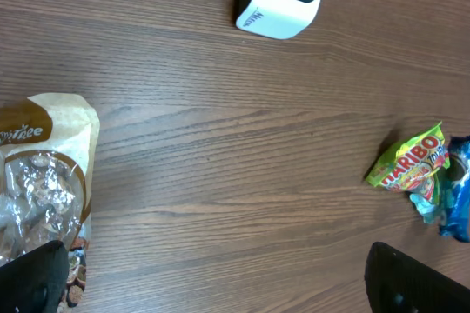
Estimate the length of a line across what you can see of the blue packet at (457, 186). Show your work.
True size ≈ 17.8 cm
Endpoints: (452, 236), (463, 138)
Apparent size = √((463 - 452)² + (236 - 138)²) = 99 px
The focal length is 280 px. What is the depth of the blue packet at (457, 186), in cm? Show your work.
Depth = focal length × true size / apparent size = 280 × 17.8 / 99 = 50.3 cm
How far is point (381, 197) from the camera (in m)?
0.494
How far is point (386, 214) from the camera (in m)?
0.501
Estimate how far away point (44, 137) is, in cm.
25.0
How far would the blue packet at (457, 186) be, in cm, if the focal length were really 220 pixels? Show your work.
Depth = focal length × true size / apparent size = 220 × 17.8 / 99 = 39.6 cm
